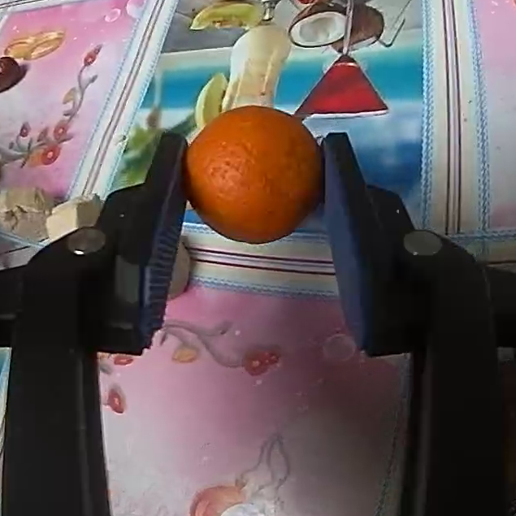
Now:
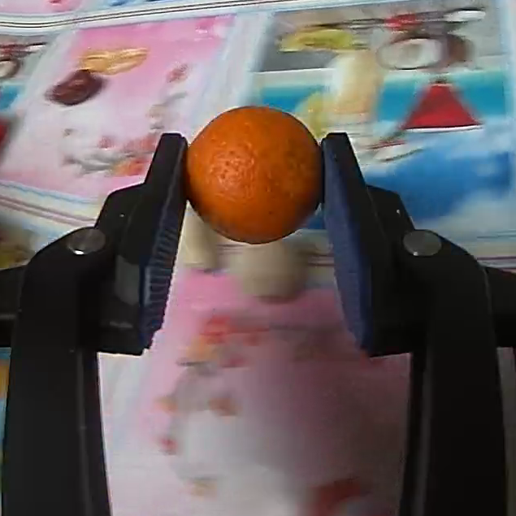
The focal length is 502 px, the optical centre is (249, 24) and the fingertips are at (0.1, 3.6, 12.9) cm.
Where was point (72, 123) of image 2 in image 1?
out of view
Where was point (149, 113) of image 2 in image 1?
[64, 99]
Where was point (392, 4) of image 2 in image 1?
out of view
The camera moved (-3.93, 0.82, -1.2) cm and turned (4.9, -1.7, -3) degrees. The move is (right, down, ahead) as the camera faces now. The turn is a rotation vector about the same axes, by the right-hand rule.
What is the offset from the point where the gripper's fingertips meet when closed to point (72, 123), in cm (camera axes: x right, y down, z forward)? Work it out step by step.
In image 1: out of view, so can't triangulate
Depth ≈ 27.1 cm
Right of the camera ≈ -10.1 cm
Down from the camera ≈ 5.7 cm
Offset = (right, down, depth) - fingertips = (-10.1, 5.7, 27.1) - (0.1, 3.6, 12.9) = (-10.2, 2.1, 14.2) cm
Between the fingers? no
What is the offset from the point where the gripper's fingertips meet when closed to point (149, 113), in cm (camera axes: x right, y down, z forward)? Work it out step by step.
In image 1: (64, 99)
Lens distortion: too large to triangulate
Depth ≈ 25.7 cm
Right of the camera ≈ -5.2 cm
Down from the camera ≈ 4.7 cm
Offset = (right, down, depth) - fingertips = (-5.2, 4.7, 25.7) - (0.1, 3.6, 12.9) = (-5.3, 1.1, 12.8) cm
Between the fingers? no
